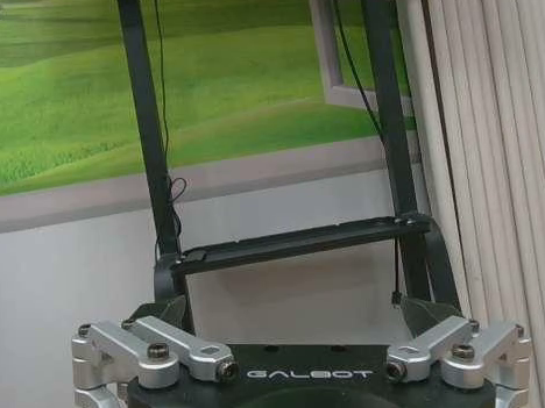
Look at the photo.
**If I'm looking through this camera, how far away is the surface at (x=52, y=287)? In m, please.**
1.054 m

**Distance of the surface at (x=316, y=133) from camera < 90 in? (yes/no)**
yes

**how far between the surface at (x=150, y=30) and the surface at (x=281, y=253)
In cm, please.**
62.5 cm

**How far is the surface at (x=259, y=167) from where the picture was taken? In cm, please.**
110.1 cm

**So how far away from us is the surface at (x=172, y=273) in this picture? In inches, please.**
33.5 in

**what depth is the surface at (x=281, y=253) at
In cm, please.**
80.8 cm

